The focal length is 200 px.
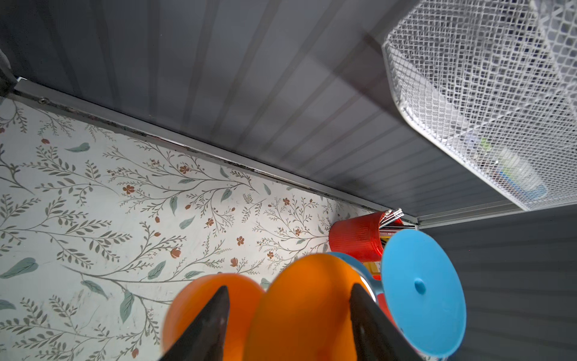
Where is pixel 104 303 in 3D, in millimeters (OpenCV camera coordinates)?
(-264, 163, 289)

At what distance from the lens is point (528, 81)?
15.9 centimetres

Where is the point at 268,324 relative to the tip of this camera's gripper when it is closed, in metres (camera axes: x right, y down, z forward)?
(-0.007, 0.000, -0.018)

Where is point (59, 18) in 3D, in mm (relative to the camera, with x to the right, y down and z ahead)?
(-281, -186, 248)

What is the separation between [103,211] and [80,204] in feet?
0.096

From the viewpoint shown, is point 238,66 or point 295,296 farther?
point 238,66

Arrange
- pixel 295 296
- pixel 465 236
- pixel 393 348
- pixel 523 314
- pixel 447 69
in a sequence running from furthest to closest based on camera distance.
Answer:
pixel 465 236
pixel 523 314
pixel 447 69
pixel 295 296
pixel 393 348

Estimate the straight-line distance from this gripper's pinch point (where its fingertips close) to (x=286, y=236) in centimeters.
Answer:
39.1

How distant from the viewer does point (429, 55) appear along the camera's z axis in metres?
0.218

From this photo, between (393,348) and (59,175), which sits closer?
(393,348)

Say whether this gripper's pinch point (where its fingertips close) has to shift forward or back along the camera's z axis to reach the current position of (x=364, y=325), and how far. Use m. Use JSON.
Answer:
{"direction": "back", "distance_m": 0.019}

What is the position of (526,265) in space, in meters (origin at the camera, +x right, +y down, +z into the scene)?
(0.707, 0.235, 0.600)

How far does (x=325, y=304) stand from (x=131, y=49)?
373 millimetres

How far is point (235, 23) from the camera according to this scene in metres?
0.243

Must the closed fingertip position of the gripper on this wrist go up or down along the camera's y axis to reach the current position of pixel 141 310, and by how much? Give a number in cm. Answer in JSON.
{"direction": "down", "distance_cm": 13.4}

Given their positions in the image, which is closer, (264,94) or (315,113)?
(264,94)

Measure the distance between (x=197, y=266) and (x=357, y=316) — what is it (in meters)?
0.352

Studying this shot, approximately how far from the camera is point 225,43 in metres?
0.264

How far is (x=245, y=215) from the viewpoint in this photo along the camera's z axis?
441 mm

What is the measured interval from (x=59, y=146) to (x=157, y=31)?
23.5 cm

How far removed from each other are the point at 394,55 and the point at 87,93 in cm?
48.3

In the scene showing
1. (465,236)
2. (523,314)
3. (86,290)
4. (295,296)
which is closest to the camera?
(295,296)

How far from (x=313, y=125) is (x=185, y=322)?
0.346 m

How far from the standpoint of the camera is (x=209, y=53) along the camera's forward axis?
0.912ft

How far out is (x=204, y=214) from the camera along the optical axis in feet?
1.303

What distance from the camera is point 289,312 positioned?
80 millimetres

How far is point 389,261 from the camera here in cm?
14.2
